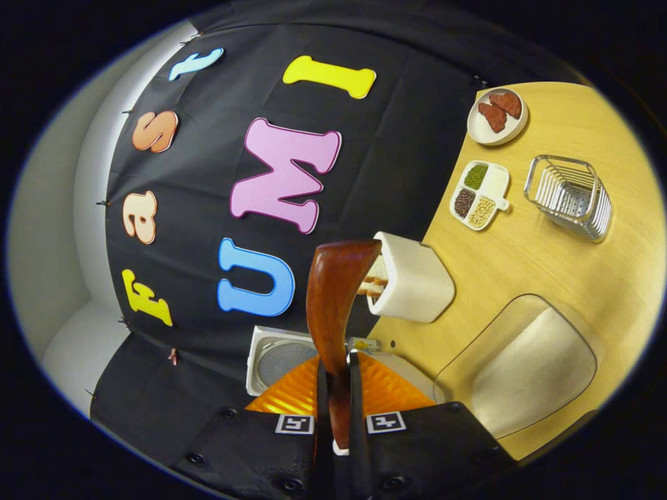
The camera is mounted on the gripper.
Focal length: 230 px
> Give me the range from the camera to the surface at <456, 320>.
16.0 inches
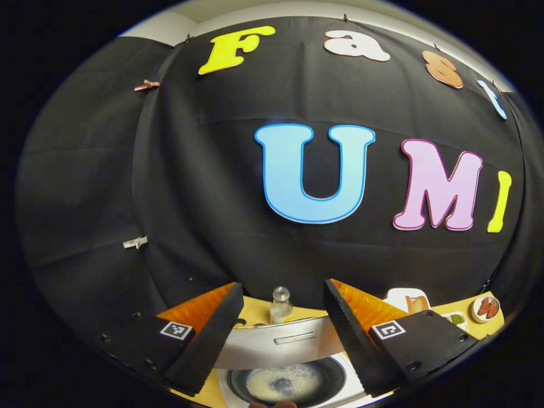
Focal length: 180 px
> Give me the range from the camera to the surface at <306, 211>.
18.7 inches
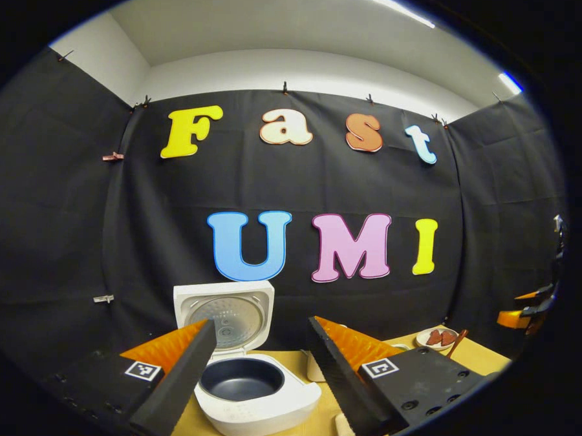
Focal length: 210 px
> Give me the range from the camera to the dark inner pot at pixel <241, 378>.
15.5 inches
